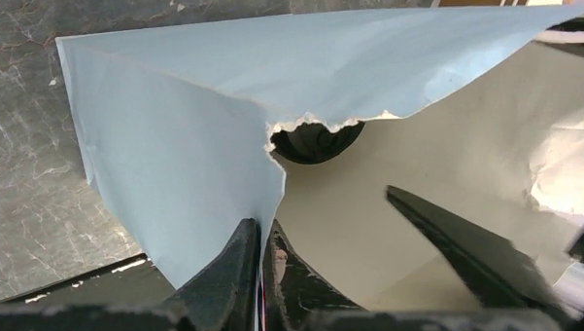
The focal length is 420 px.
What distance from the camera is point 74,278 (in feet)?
1.111

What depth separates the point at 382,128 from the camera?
32.6 centimetres

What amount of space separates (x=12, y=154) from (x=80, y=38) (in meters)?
0.096

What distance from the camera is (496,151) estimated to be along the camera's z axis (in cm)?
28.2

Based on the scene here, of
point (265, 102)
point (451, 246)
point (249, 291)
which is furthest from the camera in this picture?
point (451, 246)

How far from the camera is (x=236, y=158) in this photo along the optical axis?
12.9 centimetres

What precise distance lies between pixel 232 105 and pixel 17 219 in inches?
10.18

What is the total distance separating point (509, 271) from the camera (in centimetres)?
17.4

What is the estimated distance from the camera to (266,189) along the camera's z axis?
0.392ft

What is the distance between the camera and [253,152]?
12.1 cm

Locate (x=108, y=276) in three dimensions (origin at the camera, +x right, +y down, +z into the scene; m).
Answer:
(-0.162, 0.098, 0.357)

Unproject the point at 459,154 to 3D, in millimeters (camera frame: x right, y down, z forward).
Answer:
(113, -8, 294)

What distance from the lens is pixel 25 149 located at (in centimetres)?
28.3

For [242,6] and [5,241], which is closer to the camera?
[5,241]

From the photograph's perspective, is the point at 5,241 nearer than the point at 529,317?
No

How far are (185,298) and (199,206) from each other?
85mm

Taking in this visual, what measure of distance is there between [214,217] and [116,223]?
0.758ft

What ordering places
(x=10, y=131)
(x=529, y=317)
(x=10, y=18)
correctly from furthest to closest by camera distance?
(x=10, y=131) > (x=10, y=18) > (x=529, y=317)

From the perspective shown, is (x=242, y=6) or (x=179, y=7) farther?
(x=242, y=6)

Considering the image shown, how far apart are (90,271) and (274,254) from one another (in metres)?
0.302

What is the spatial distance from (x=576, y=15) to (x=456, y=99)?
132mm

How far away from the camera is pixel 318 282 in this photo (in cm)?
8.8

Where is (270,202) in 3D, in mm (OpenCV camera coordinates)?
(-6, 10, 119)
